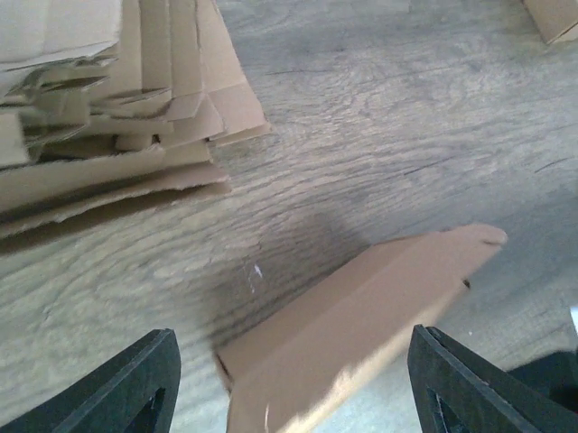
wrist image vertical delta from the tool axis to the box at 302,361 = 3.2 inches down
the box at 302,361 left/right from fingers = 0.2 inches to the right
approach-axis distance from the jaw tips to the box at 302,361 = 2.9 inches
